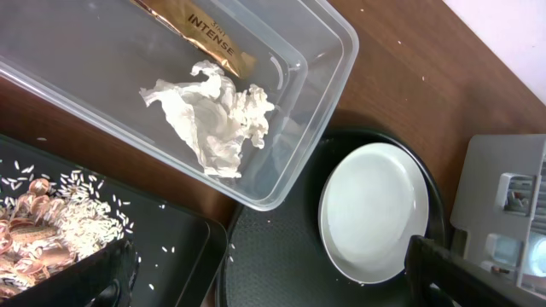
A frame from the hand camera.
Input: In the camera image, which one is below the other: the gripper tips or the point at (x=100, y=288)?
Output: the point at (x=100, y=288)
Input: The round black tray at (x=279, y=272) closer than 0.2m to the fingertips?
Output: no
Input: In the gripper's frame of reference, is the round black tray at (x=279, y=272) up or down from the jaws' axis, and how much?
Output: 0.201m down
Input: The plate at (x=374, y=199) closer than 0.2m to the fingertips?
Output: no
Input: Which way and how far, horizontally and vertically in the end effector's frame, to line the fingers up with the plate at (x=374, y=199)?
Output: 0.141m right, 0.157m down
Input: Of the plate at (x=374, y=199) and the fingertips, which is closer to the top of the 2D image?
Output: the plate at (x=374, y=199)
